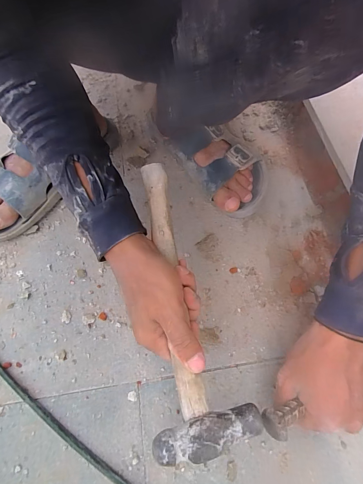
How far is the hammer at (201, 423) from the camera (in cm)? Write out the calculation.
Edge pixels: (159, 163), (171, 465)
Physical size across the line of sight: about 28.9 cm
Apparent size = sqrt((171 - 159)^2 + (465 - 163)^2) = 302 px
Focal length: about 280 px
Depth = focal length * physical size / apparent size = 280 * 28.9 / 302 = 26.8 cm
